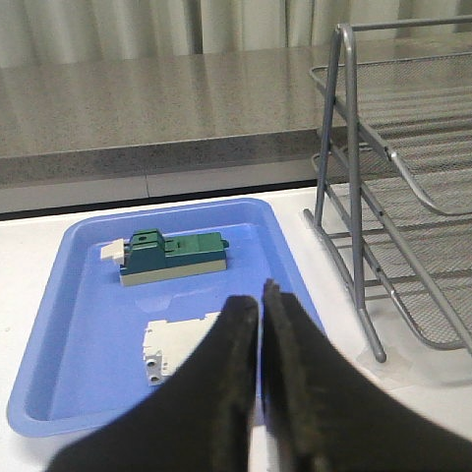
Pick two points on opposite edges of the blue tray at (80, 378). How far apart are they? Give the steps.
Real size ≈ 29.0 cm
Edges: (24, 354), (282, 235)
Size in the image = √((282 - 24)² + (354 - 235)²) = 284 px
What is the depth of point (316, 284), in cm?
53.6
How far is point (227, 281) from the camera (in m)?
0.543
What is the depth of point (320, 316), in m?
0.492
